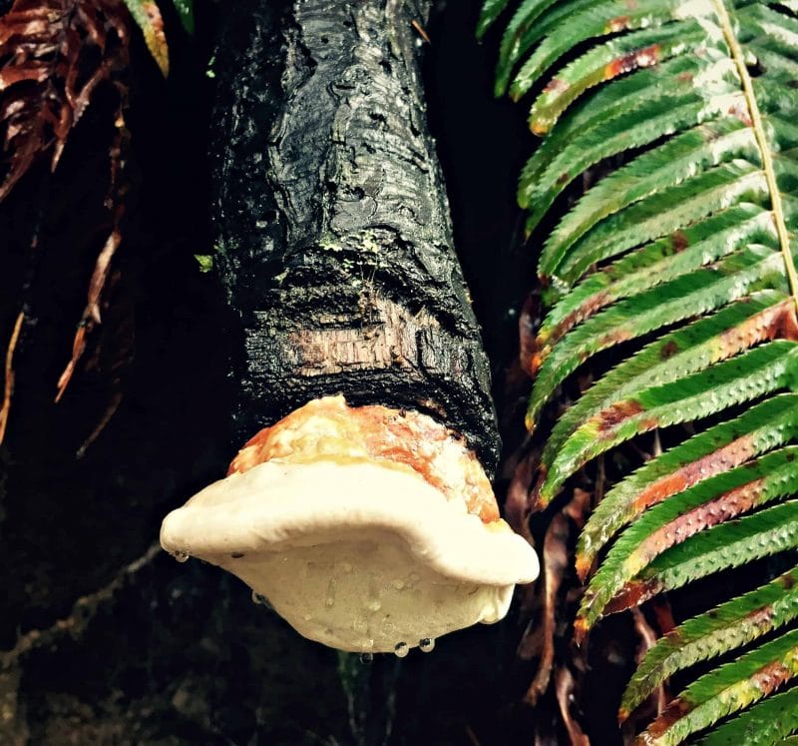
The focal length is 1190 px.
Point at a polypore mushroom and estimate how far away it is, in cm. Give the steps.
Pixel: (358, 527)
Opposite edges: (197, 494), (535, 563)
Apparent size = sqrt((535 - 197)^2 + (563 - 494)^2) = 345 px
Real size: about 11.8 cm
Depth = focal length * real size / apparent size = 1190 * 11.8 / 345 = 40.7 cm
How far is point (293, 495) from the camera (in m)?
0.376
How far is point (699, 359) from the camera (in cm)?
48.3
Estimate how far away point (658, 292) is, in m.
0.496
